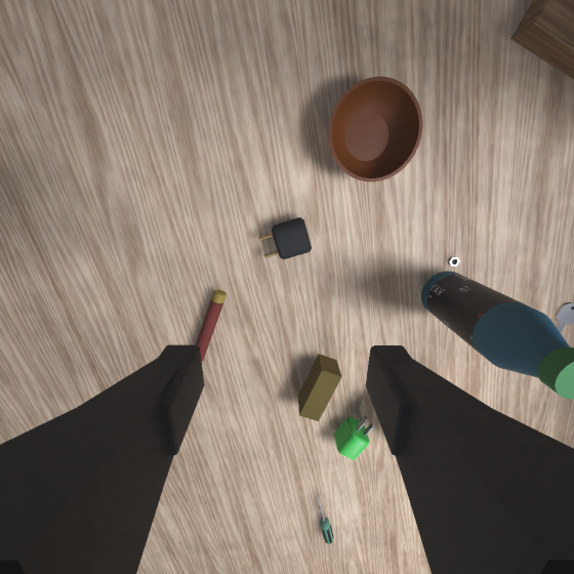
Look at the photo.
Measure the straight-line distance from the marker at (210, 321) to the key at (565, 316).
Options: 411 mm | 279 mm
411 mm
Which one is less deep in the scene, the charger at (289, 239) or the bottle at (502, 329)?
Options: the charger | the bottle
the bottle
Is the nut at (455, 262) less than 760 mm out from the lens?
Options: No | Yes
Yes
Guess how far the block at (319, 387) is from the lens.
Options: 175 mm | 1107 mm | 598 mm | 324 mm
324 mm
